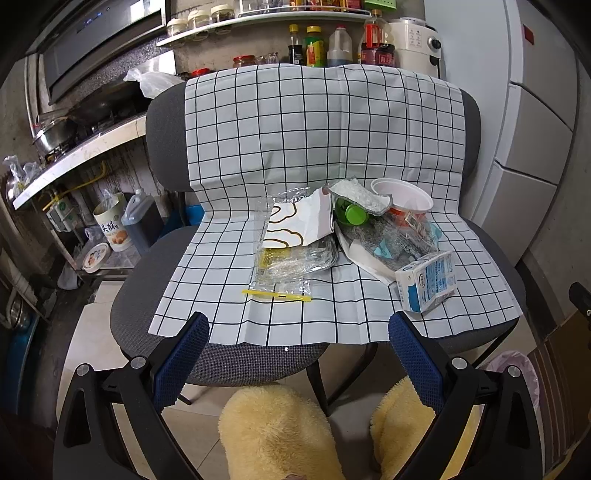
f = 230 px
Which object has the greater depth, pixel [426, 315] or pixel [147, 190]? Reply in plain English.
Of pixel [426, 315] and pixel [147, 190], the more distant from the viewpoint is pixel [147, 190].
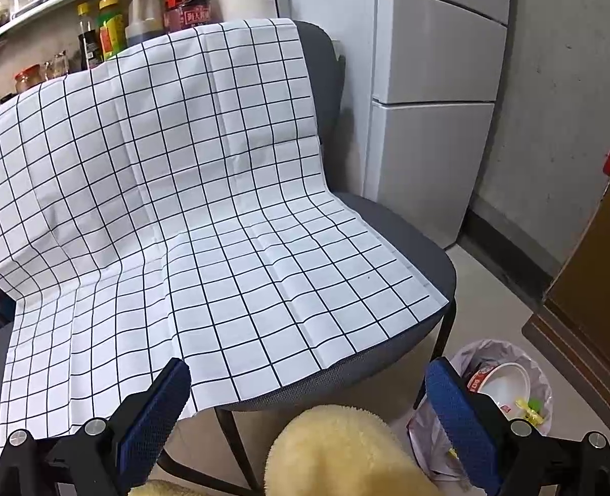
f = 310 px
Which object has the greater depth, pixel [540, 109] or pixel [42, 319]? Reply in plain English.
Of pixel [540, 109] and pixel [42, 319], the more distant from the viewpoint is pixel [540, 109].
